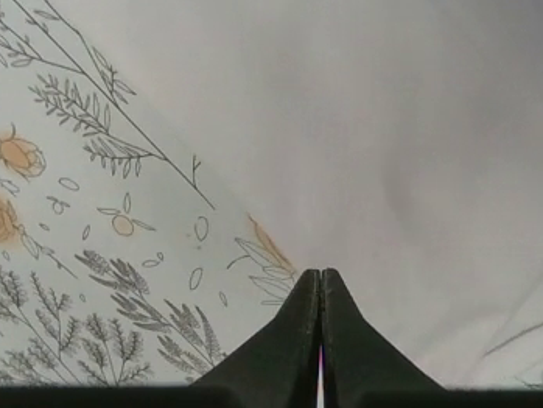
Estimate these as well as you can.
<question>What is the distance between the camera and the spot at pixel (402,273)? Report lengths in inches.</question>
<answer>8.4</answer>
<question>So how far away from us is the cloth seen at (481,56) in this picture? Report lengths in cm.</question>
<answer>16.9</answer>
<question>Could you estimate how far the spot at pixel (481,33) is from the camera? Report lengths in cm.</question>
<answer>16.6</answer>
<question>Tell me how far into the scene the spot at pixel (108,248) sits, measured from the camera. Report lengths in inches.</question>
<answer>9.9</answer>
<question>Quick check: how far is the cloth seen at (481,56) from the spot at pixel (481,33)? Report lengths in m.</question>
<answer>0.007</answer>
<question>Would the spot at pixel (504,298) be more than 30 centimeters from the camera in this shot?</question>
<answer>no</answer>
